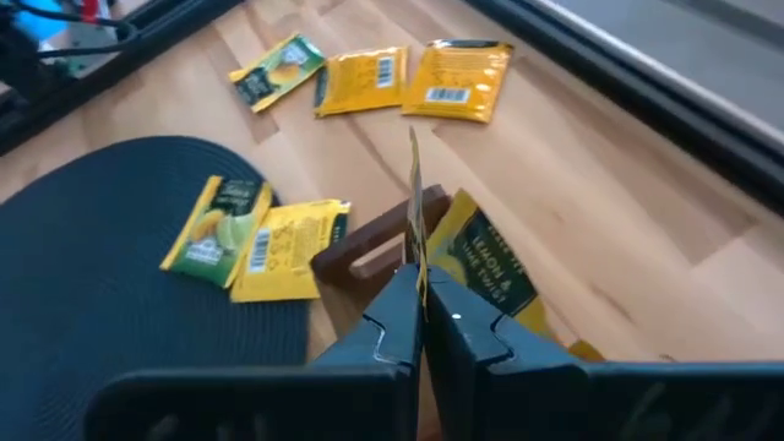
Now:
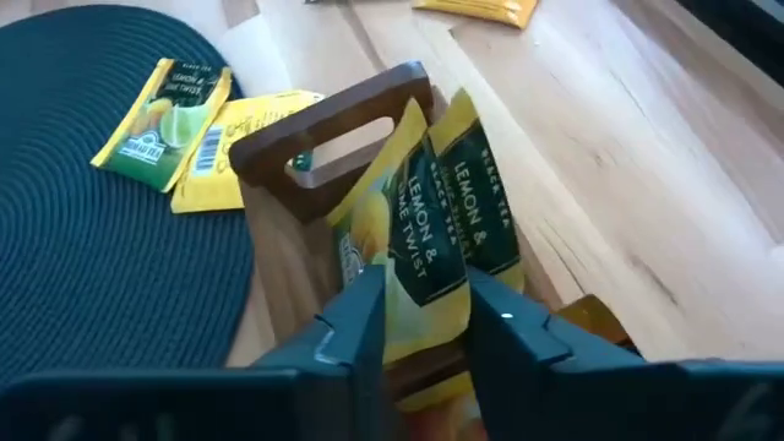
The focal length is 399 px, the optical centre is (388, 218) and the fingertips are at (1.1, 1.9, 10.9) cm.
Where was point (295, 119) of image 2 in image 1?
[357, 235]
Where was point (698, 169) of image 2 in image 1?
[631, 216]
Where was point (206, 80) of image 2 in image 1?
[250, 193]
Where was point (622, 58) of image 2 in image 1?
[566, 140]
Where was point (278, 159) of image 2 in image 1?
[345, 264]
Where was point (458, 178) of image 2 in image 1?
[478, 248]
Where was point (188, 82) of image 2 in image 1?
[235, 195]
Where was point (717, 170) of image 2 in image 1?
[644, 215]
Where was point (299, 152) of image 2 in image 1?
[359, 256]
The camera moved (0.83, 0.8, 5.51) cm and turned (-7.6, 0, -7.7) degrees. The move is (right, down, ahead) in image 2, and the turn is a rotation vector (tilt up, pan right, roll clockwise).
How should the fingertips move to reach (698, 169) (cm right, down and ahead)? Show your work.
Same point in image 1: (631, 216)
Lens distortion: small
Without the rotation = (631, 216) rotated by (7.6, 0, 7.7) degrees = (634, 196)
Parallax in x = 634 - 698 = -64 px
Pixels from centre = 634 - 388 = 246 px
Depth = (focal length * move right - pixels from centre * move ahead) / parallax = (399 * 0.83 - 246 * 5.51) / (-64) = (331.17 - 1355.46) / (-64) = -1024.29 / (-64) = 16.0 cm
Right of the camera ~ 12.6 cm
Down from the camera ~ -2.0 cm
From the fingertips = (right, down, depth) - fingertips = (12.6, -2.0, 16.0) - (1.1, 1.9, 10.9) = (11.5, -3.9, 5.1) cm
Between the fingers? no
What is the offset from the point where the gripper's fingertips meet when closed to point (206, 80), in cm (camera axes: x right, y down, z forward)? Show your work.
Same point in image 1: (250, 193)
Lens distortion: small
Without the rotation = (250, 193) rotated by (7.6, 0, 7.7) degrees = (255, 120)
Parallax in x = 255 - 206 = 49 px
Pixels from centre = 255 - 388 = -133 px
Depth = (focal length * move right - pixels from centre * move ahead) / parallax = (399 * 0.83 - (-133) * 5.51) / 49 = (331.17 - (-732.83)) / 49 = 1064 / 49 = 21.7 cm
Right of the camera ~ -10.0 cm
Down from the camera ~ -7.5 cm
From the fingertips = (right, down, depth) - fingertips = (-10.0, -7.5, 21.7) - (1.1, 1.9, 10.9) = (-11.1, -9.4, 10.8) cm
Between the fingers? no
